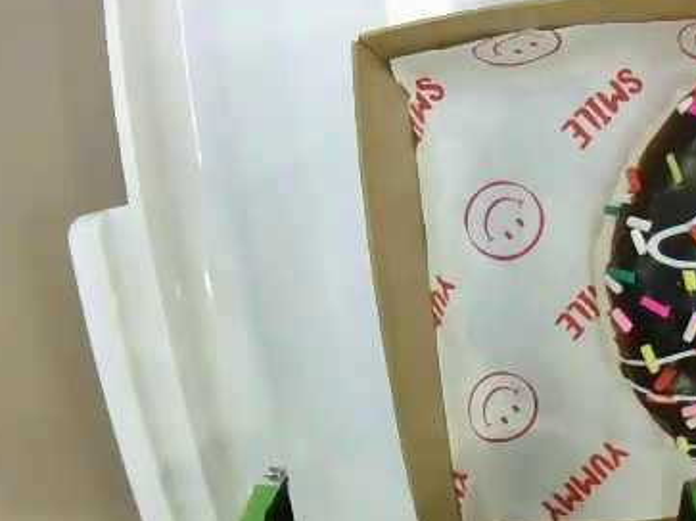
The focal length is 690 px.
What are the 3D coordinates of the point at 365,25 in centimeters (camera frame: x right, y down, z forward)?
(0.3, -5.2, 14.9)

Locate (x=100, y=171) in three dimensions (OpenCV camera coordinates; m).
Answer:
(-0.065, -0.023, 0.174)

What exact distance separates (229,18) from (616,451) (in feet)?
0.446

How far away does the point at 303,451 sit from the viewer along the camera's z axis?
0.164 metres

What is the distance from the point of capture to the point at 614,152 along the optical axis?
5.60 inches

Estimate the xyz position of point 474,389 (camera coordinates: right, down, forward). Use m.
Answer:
(0.028, 0.029, 0.154)

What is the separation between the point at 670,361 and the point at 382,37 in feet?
0.262

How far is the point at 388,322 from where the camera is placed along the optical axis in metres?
0.135

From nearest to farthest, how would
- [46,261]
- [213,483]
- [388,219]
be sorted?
1. [388,219]
2. [213,483]
3. [46,261]

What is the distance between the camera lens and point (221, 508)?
16.0 centimetres

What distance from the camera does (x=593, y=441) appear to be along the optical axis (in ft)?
0.502

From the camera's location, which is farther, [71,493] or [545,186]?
[71,493]

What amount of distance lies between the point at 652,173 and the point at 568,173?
29 millimetres

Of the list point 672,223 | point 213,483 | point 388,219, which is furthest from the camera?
point 213,483

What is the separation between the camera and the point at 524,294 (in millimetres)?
150

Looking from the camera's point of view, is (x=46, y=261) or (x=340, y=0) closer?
(x=340, y=0)

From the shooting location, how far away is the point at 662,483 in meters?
0.151

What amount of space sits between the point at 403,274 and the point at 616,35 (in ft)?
0.223

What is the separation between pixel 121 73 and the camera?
14.5 centimetres

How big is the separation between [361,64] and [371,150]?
0.017 meters

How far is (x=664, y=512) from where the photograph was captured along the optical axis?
6.00 inches

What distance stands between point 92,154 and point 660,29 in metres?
0.140

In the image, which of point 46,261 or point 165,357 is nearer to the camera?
point 165,357
